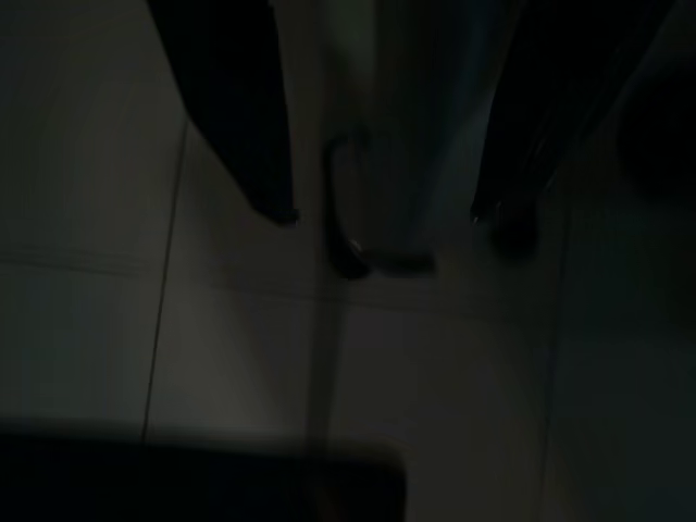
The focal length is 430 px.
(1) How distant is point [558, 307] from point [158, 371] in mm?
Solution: 629
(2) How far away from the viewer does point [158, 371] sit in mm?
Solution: 644
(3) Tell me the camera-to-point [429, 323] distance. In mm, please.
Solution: 663
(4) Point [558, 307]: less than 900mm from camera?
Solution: Yes
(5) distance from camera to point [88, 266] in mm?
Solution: 642
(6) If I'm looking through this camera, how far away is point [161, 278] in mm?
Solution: 647
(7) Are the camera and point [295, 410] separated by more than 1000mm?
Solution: No
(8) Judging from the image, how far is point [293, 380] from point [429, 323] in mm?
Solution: 225
